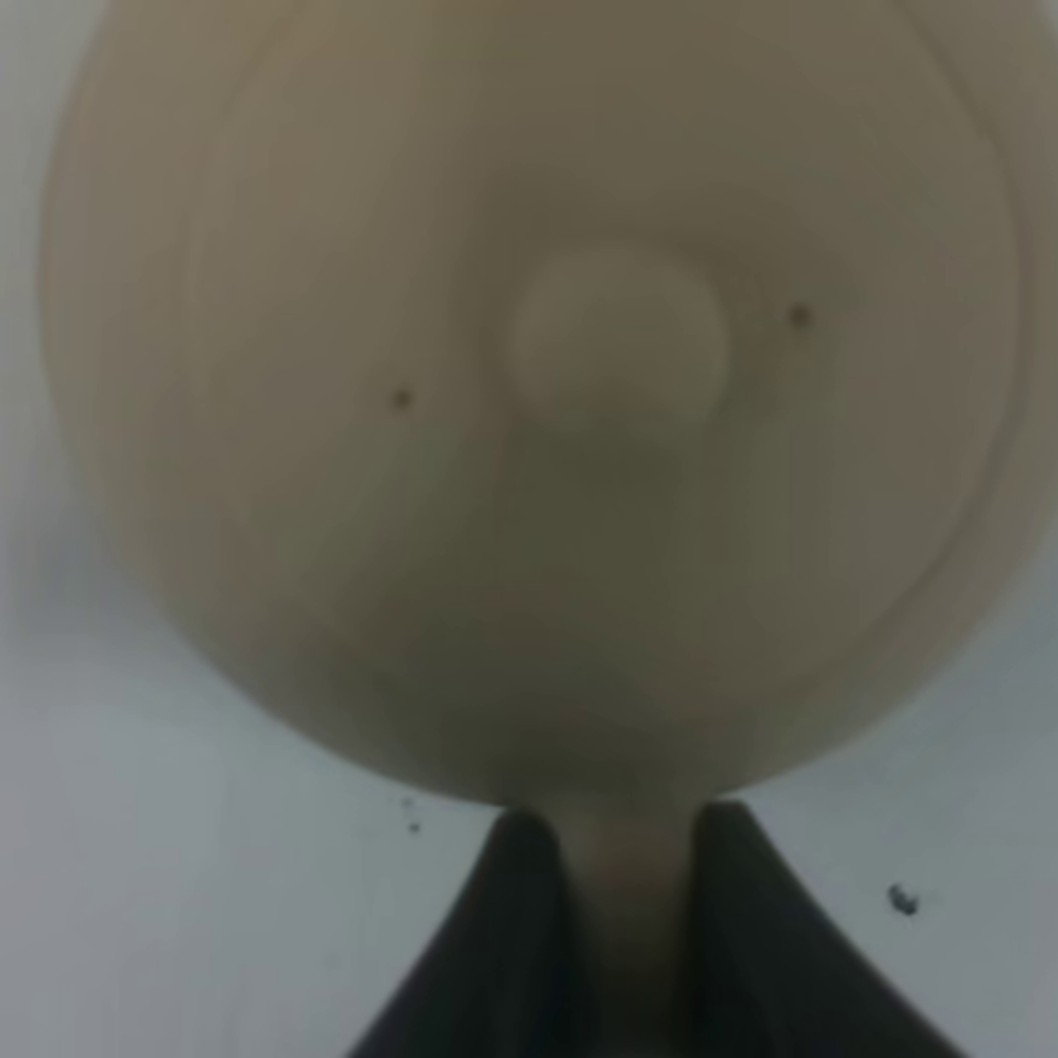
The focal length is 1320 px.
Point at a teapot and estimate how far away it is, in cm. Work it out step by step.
Position in the image: (583, 397)
Edge pixels: (104, 520), (1050, 520)
Apparent size = 1050 − 104 = 946 px
Real size ≈ 11.0 cm
Depth = focal length × real size ÷ apparent size = 1320 × 11.0 ÷ 946 = 15.3 cm
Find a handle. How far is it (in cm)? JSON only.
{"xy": [622, 926], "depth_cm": 10.7}
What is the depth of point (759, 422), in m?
0.148
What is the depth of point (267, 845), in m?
0.162
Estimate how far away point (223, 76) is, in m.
0.141
